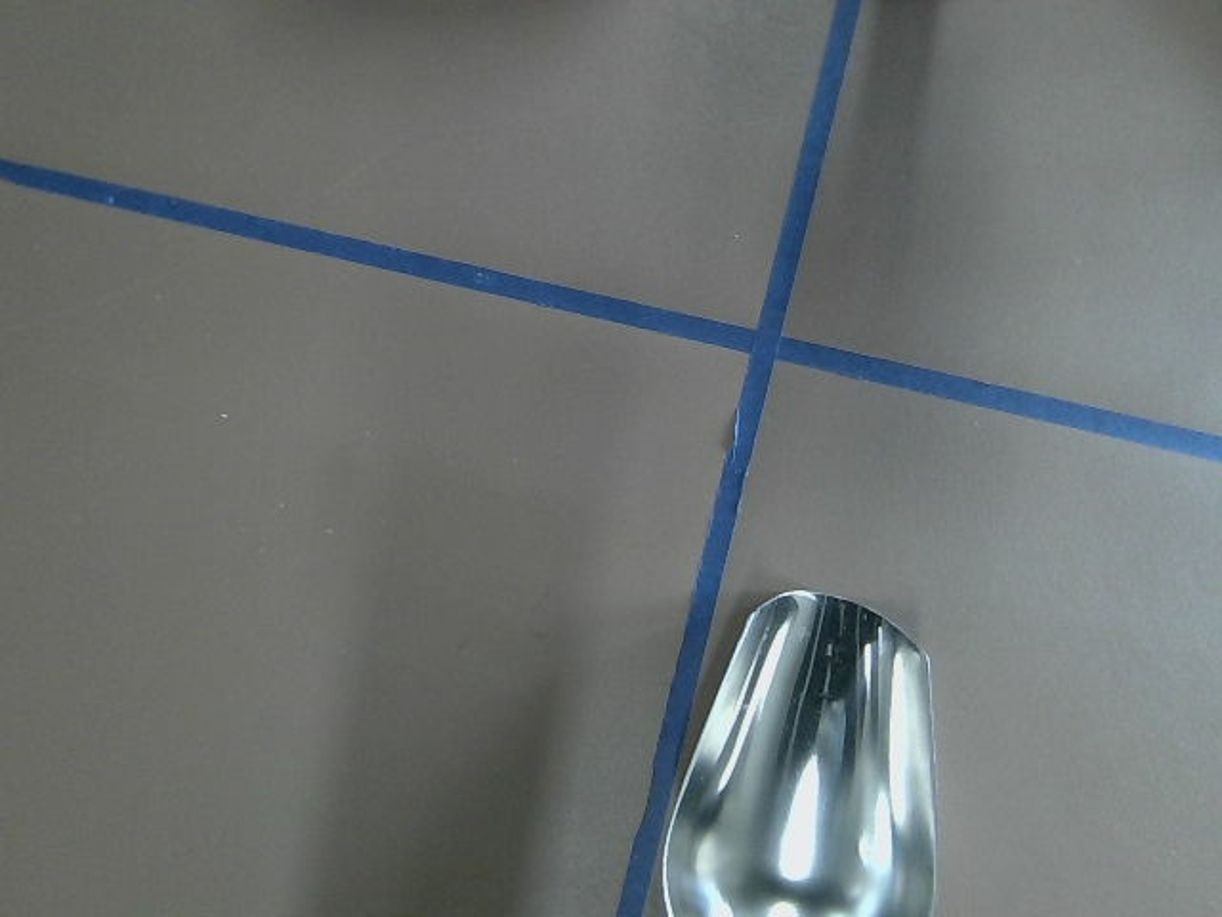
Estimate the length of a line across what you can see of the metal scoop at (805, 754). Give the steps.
Real size: about 9.1 cm
Endpoints: (695, 754), (932, 754)
Size in the image = 932 - 695 = 237 px
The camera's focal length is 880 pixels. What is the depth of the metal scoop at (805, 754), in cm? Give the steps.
Depth = focal length * real size / size in the image = 880 * 9.1 / 237 = 33.8 cm
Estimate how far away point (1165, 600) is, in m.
0.353
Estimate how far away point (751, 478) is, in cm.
36.2
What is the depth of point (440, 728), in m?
0.363
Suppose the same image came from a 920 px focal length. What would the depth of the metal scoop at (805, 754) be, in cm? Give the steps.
Depth = focal length * real size / size in the image = 920 * 9.1 / 237 = 35.3 cm
